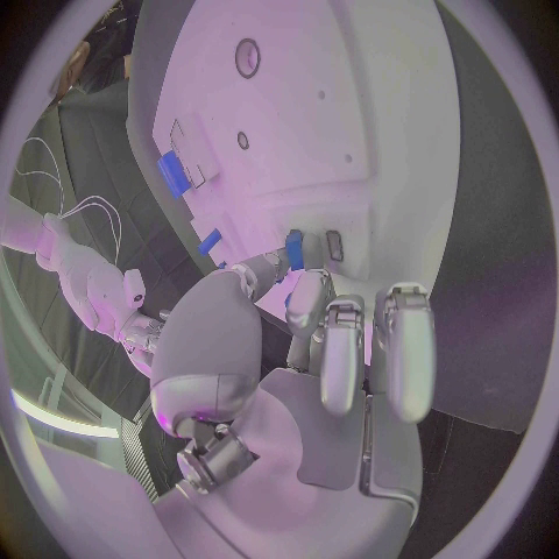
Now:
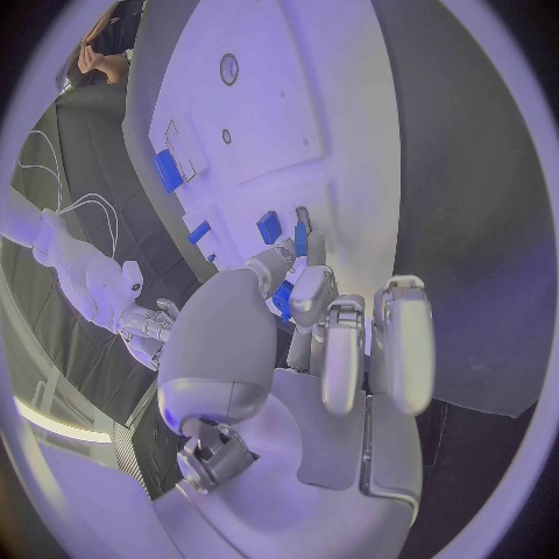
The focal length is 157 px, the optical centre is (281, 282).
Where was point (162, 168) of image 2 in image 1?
[168, 171]
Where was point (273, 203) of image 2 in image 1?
[298, 221]
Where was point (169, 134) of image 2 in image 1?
[174, 135]
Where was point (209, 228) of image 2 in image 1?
[220, 237]
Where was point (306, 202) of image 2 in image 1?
[340, 225]
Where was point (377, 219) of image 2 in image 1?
[419, 252]
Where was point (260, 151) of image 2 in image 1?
[286, 162]
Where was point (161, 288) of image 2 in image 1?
[169, 286]
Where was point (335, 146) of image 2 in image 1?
[383, 166]
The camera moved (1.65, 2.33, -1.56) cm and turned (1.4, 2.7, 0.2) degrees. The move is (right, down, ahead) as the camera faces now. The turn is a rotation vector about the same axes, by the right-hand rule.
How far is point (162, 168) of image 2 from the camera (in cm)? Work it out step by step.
Match in image 1: (168, 171)
Lens distortion: too large to triangulate
Depth ≈ 19.1 cm
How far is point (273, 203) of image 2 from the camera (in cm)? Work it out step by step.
Match in image 1: (298, 221)
Lens distortion: too large to triangulate
Depth ≈ 14.4 cm
